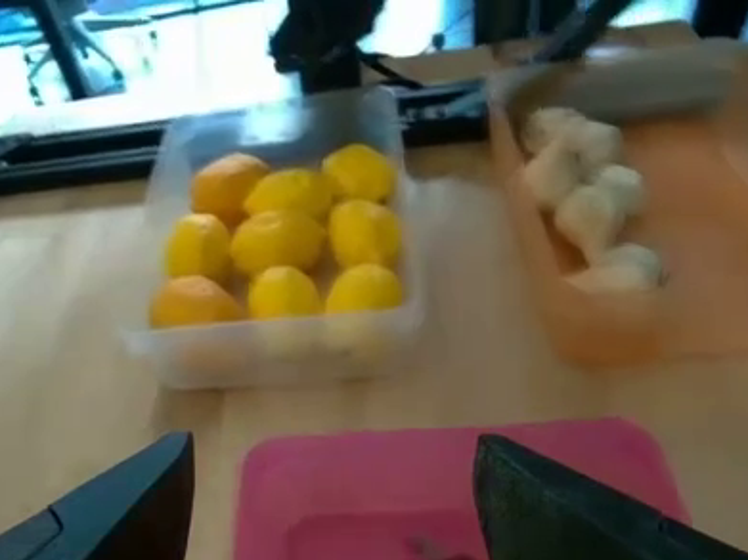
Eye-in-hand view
Tell me how far the end effector's fingertips are from the whitish garlic bulb near x=588, y=218.
=> 36.3 centimeters.
